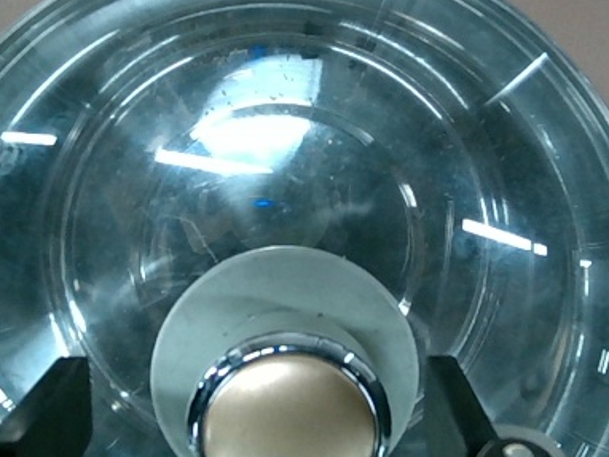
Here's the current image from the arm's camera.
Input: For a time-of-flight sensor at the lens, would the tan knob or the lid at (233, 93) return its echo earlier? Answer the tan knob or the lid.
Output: the tan knob
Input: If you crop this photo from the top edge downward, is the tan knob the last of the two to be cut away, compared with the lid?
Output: yes
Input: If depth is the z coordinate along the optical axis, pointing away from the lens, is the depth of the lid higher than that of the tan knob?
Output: yes
